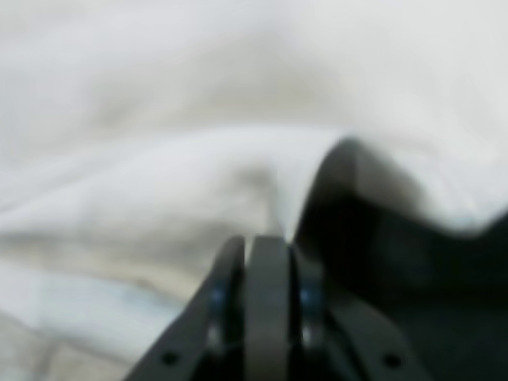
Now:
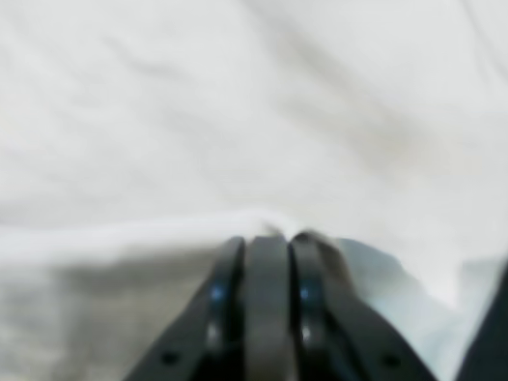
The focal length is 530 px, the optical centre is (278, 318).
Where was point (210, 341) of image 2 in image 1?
on the gripper
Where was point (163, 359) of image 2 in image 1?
on the gripper
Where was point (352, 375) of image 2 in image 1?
on the gripper
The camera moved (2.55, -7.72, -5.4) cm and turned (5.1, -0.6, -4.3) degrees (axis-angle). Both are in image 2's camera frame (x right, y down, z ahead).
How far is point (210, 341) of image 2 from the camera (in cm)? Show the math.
In image 1: it moves with the camera, so can't triangulate
Depth ≈ 8.7 cm
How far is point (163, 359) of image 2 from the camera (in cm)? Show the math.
In image 1: it moves with the camera, so can't triangulate
Depth ≈ 8.5 cm
